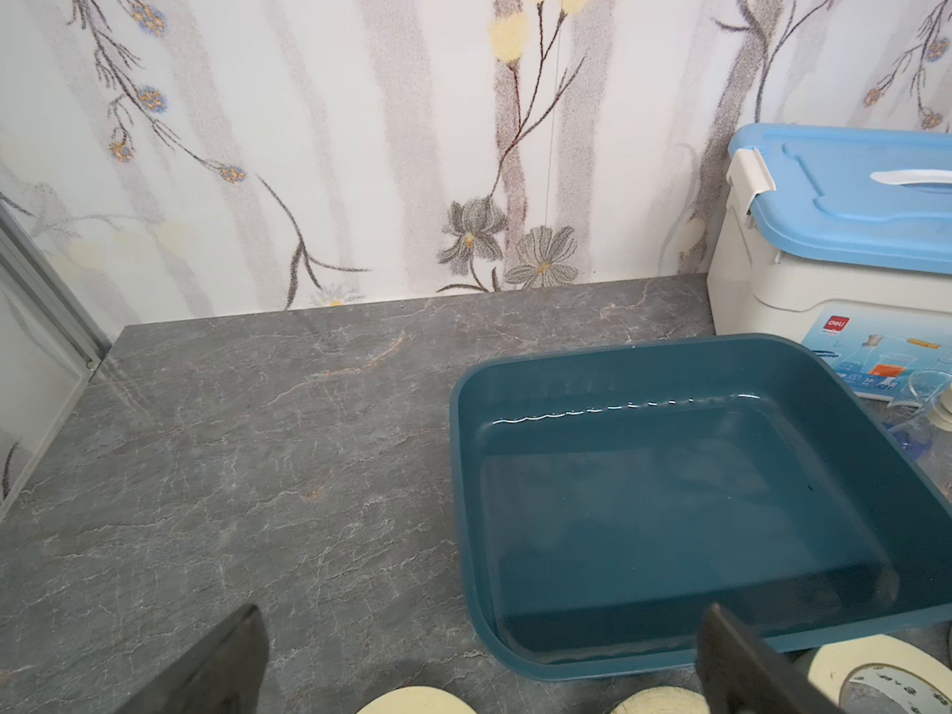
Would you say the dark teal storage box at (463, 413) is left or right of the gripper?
Left.
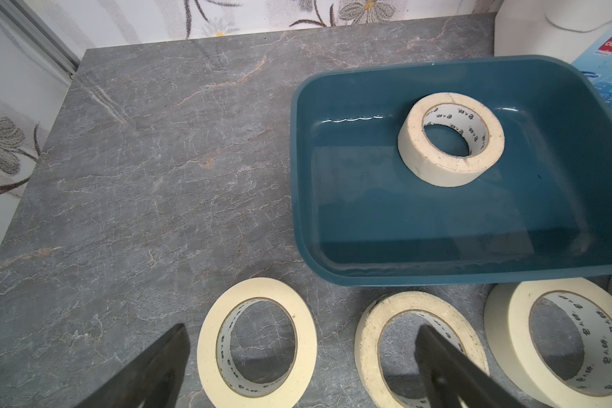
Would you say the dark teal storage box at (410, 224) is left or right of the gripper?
Right.
